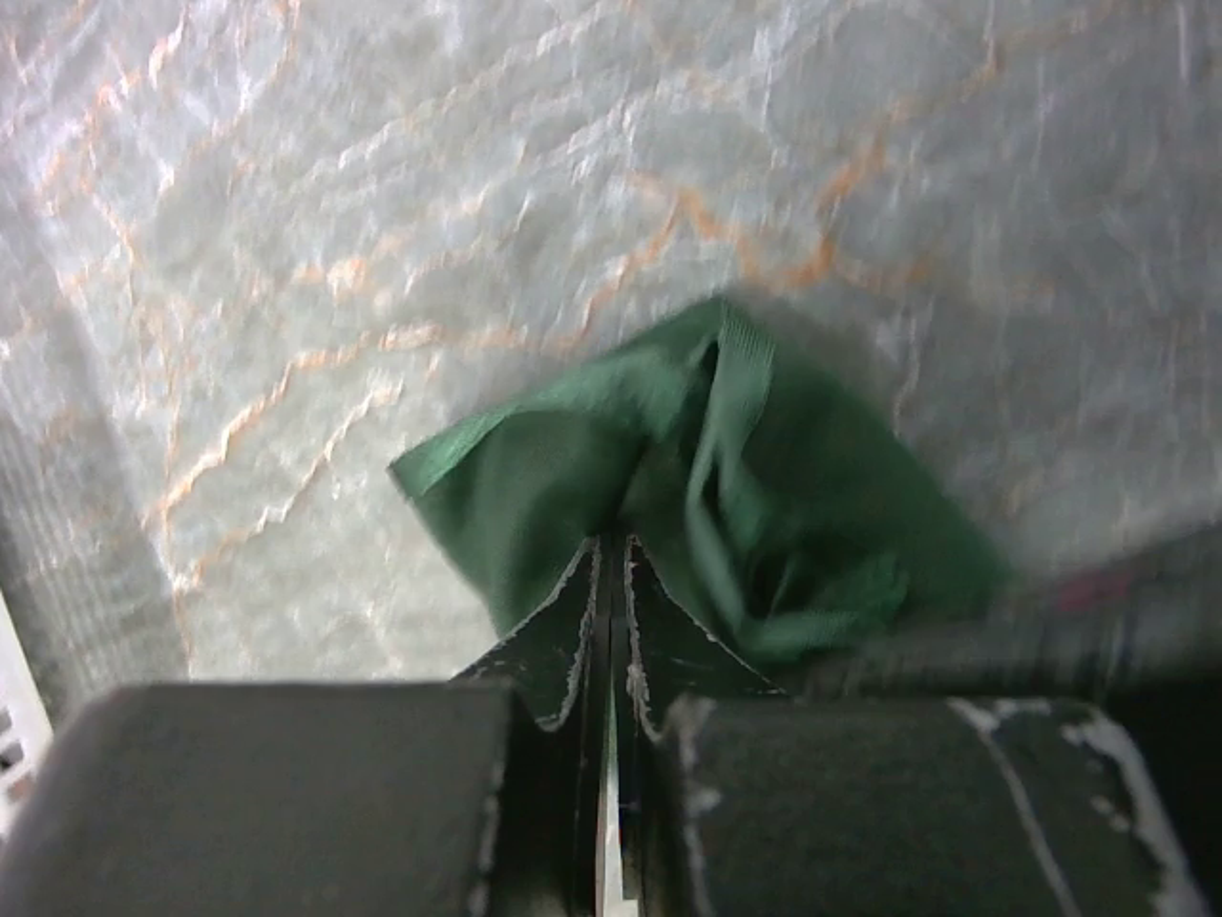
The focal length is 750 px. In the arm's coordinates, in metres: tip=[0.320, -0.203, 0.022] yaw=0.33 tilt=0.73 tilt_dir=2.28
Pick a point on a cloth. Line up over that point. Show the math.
Cloth: pixel (787, 520)
Going straight down, the gripper lands at: (628, 541)
Offset right in the picture ≈ 0.035 m
Offset up in the picture ≈ 0.012 m
Picture right, in the arm's axes = (cos(yaw), sin(yaw)) = (cos(0.33), sin(0.33)) = (0.946, 0.324)
Picture up, in the arm's axes = (-sin(yaw), cos(yaw)) = (-0.324, 0.946)
Move = offset right × picture right + offset up × picture up = 0.035 × (0.946, 0.324) + 0.012 × (-0.324, 0.946) = (0.029, 0.023) m
Goal = tip + move = (0.320, -0.203) + (0.029, 0.023) = (0.349, -0.180) m
Distance to move = √(0.029² + 0.023²) = 0.037 m
Lined up before the move (within 0.02 m)? 0.037 ≥ 0.02, so no
